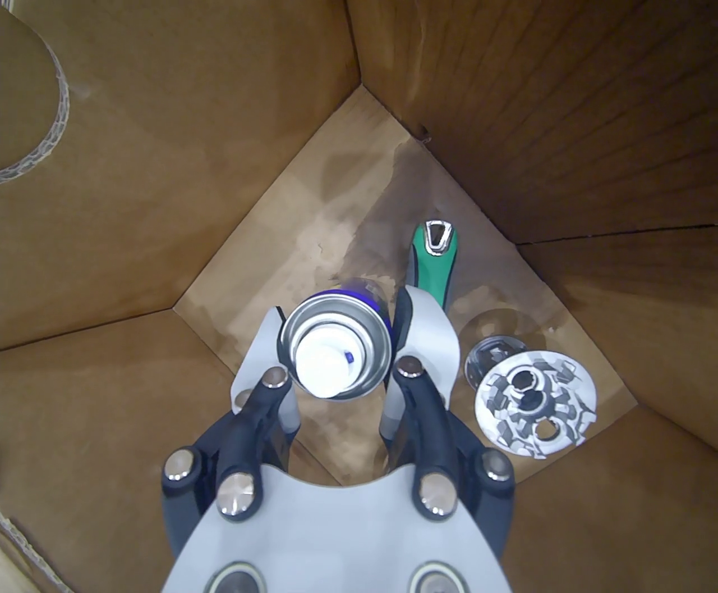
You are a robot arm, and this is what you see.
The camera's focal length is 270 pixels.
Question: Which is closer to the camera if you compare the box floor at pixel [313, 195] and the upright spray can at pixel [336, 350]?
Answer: The upright spray can.

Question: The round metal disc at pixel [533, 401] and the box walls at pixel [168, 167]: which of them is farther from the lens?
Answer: The round metal disc.

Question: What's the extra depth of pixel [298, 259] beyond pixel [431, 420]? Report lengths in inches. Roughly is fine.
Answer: 5 inches.

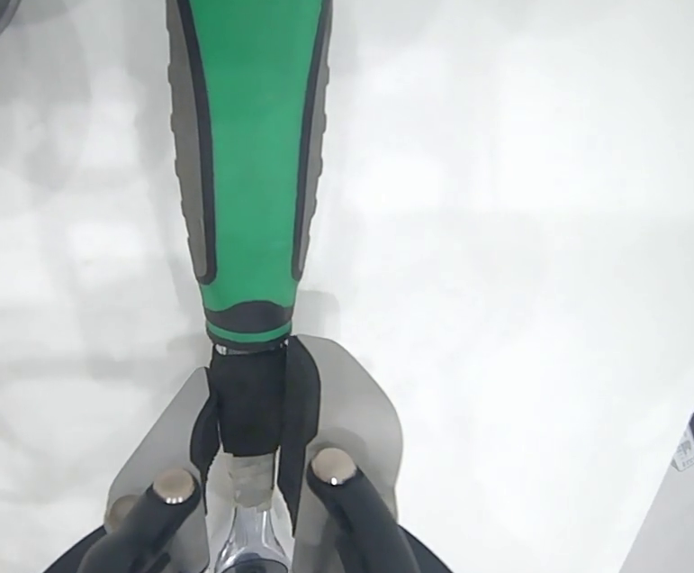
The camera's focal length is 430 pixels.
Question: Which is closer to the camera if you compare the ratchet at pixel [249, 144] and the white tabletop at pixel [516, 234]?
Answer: The ratchet.

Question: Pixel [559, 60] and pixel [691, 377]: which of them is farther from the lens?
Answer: Pixel [691, 377].

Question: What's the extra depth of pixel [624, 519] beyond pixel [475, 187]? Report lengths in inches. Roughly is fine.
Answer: 3 inches.

